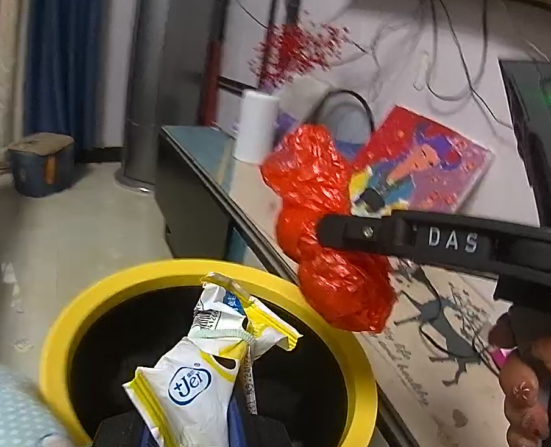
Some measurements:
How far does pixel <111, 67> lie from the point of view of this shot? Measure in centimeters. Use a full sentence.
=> The image puts pixel <111, 67> at a depth of 176.9 cm.
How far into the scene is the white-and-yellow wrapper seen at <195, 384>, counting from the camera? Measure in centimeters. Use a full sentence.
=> The camera's distance to the white-and-yellow wrapper seen at <195, 384> comes out to 9.5 cm.
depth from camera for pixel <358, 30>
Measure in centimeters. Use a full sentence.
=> Looking through the camera, pixel <358, 30> is about 95.0 cm away.
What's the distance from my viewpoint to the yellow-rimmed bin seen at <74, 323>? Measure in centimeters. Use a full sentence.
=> The camera is separated from the yellow-rimmed bin seen at <74, 323> by 26.3 cm.
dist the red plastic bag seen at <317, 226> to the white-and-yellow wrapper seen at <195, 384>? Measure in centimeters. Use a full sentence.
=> The distance separating the red plastic bag seen at <317, 226> and the white-and-yellow wrapper seen at <195, 384> is roughly 13.2 cm.
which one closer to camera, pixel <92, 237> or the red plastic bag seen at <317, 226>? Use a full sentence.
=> Between pixel <92, 237> and the red plastic bag seen at <317, 226>, the one that comes first in depth is the red plastic bag seen at <317, 226>.
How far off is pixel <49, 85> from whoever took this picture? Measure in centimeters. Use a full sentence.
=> The depth of pixel <49, 85> is 154.4 cm.
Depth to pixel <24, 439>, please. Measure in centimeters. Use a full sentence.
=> In this image, the depth of pixel <24, 439> is roughly 12.2 cm.
